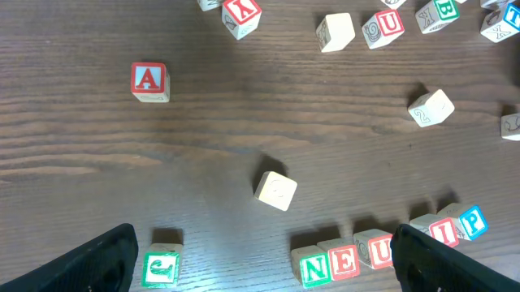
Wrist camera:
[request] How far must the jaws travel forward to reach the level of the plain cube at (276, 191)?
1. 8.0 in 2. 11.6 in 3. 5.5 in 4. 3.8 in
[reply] 3. 5.5 in
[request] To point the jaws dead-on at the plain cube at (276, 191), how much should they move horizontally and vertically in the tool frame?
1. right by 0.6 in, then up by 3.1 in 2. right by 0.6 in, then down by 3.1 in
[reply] 2. right by 0.6 in, then down by 3.1 in
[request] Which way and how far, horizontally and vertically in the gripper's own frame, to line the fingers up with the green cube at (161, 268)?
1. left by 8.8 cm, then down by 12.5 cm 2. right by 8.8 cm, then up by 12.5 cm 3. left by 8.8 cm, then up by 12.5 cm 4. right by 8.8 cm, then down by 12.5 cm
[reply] 1. left by 8.8 cm, then down by 12.5 cm
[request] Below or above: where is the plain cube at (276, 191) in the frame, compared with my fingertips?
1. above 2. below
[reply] 1. above
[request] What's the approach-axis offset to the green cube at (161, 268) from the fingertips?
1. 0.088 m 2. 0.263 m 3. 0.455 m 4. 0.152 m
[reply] 1. 0.088 m
